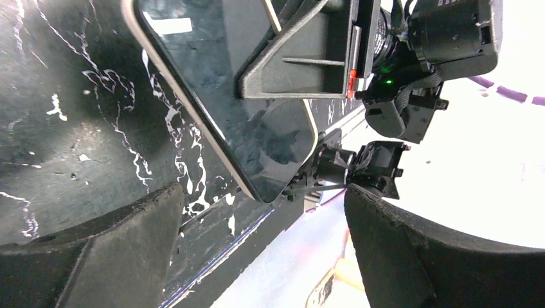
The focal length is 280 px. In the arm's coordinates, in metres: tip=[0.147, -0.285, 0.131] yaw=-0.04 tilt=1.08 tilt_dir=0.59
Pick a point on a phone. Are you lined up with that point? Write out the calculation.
Phone: pixel (201, 38)
Going straight down, the gripper lands at: (134, 152)
Error right in the image: about -0.011 m (measured in the arm's xy plane; from this camera angle, the point appears right of the landing spot)
Error up in the image: about 0.076 m
Image right, in the arm's axes = (cos(yaw), sin(yaw)) = (cos(-0.04), sin(-0.04)) = (0.999, -0.040)
Image up, in the arm's axes = (-sin(yaw), cos(yaw)) = (0.040, 0.999)
Move = error right * image right + error up * image up = -0.011 * (0.999, -0.040) + 0.076 * (0.040, 0.999) = (-0.008, 0.076) m
New position = tip + move = (0.147, -0.285) + (-0.008, 0.076) = (0.139, -0.209) m
Length of the move = sqrt((-0.008)^2 + 0.076^2) = 0.076 m
Lined up (within 0.02 m)? 0.076 >= 0.02, so no
